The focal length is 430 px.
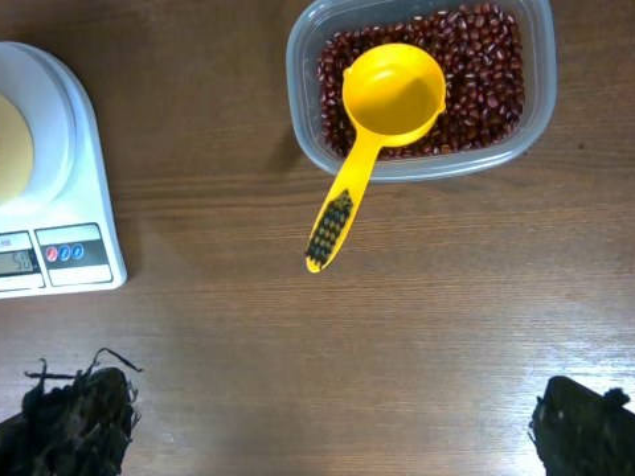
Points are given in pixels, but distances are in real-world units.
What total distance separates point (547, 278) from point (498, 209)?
65mm

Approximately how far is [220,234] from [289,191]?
7.4 centimetres

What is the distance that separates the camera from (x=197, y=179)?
0.380 meters

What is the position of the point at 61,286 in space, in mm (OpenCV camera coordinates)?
(-237, 45, 409)

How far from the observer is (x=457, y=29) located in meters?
0.275

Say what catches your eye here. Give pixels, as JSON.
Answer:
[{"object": "clear container", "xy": [303, 53]}]

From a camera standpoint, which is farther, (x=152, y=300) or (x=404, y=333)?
(x=152, y=300)

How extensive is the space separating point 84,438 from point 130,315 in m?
0.360

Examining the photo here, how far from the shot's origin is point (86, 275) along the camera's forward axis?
40.0 centimetres

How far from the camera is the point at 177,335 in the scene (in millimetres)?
405

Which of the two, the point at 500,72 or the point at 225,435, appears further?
the point at 225,435

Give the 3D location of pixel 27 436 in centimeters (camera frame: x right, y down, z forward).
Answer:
(-4.4, 3.0, 6.7)

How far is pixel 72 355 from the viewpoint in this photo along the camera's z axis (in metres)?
0.436

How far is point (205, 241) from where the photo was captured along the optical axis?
386mm

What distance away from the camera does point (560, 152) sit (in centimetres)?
30.9

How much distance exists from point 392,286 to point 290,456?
188mm

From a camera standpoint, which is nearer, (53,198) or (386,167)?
(386,167)

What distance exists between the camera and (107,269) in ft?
1.290
